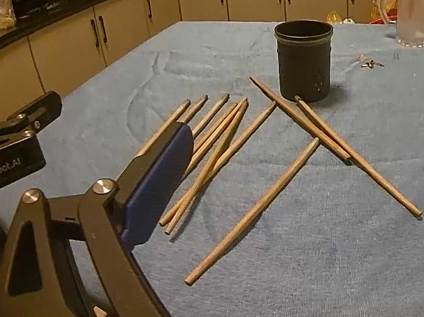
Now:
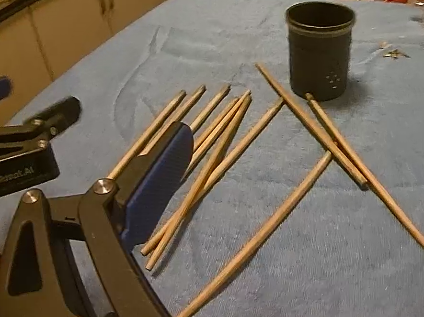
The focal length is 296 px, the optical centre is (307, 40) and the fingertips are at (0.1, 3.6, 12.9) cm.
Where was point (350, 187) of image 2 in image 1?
[336, 163]
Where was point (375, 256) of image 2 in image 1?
[362, 214]
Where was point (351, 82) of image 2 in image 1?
[333, 87]
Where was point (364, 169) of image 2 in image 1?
[348, 149]
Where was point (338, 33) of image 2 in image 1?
[319, 41]
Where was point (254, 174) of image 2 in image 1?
[255, 159]
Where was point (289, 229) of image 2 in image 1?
[287, 197]
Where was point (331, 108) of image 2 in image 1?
[317, 107]
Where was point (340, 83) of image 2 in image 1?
[323, 87]
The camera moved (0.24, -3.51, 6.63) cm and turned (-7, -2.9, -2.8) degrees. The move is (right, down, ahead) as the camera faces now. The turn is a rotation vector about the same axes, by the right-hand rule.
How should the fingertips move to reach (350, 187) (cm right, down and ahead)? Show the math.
Match in image 1: (336, 163)
Lens distortion: too large to triangulate
Depth ≈ 23.9 cm
Right of the camera ≈ 3.8 cm
Down from the camera ≈ 13.1 cm
Offset = (right, down, depth) - fingertips = (3.8, 13.1, 23.9) - (0.1, 3.6, 12.9) = (3.7, 9.5, 11.0) cm
If I closed now, would that point be between the fingertips? no
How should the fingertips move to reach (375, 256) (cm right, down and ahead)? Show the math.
Match in image 1: (362, 214)
Lens distortion: too large to triangulate
Depth ≈ 17.4 cm
Right of the camera ≈ 5.1 cm
Down from the camera ≈ 16.4 cm
Offset = (right, down, depth) - fingertips = (5.1, 16.4, 17.4) - (0.1, 3.6, 12.9) = (5.0, 12.8, 4.5) cm
If I closed now, would that point be between the fingertips? no
